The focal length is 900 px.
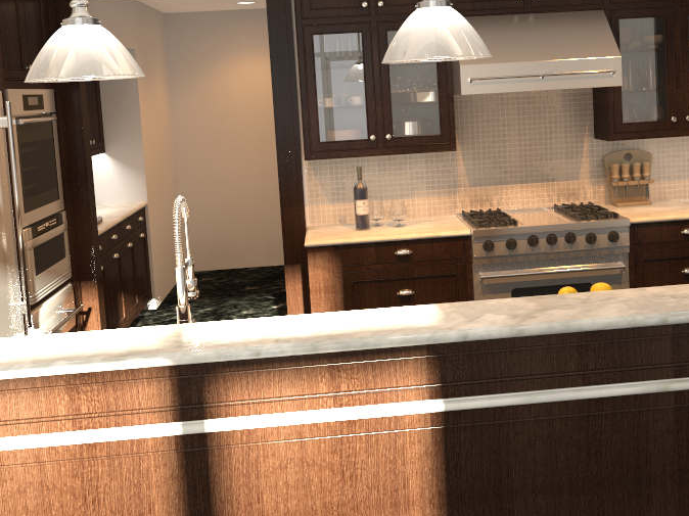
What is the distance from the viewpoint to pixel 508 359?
2426mm

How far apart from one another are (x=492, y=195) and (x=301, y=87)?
1406 millimetres

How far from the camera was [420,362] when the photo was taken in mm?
2421

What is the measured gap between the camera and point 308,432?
2.44 meters

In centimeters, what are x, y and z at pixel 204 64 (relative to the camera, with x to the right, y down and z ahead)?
(-139, -192, 893)

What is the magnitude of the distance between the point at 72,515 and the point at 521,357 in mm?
1239

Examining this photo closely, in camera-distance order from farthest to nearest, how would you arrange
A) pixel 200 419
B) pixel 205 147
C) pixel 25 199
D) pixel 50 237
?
pixel 205 147 > pixel 50 237 > pixel 25 199 > pixel 200 419

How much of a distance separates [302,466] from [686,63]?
3.92 metres

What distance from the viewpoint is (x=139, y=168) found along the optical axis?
7.57 metres

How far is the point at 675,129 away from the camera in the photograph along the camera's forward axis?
5.32m

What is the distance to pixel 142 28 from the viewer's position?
25.4 feet

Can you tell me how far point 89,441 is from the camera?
2.41m

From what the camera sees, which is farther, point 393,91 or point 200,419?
point 393,91

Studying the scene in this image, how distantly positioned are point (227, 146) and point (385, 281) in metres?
4.36

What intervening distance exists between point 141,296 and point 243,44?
294 cm

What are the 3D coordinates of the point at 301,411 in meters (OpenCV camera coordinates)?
(-0.11, 0.40, 2.43)

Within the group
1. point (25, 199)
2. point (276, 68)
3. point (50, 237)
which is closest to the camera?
point (25, 199)

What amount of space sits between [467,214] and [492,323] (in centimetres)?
329

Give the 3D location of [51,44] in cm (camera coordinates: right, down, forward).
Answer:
(-78, -57, 244)

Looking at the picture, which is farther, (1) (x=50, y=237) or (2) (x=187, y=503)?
(1) (x=50, y=237)

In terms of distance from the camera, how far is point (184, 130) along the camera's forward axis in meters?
9.05

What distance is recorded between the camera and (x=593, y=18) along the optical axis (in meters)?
5.13

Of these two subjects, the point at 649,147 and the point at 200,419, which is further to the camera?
the point at 649,147
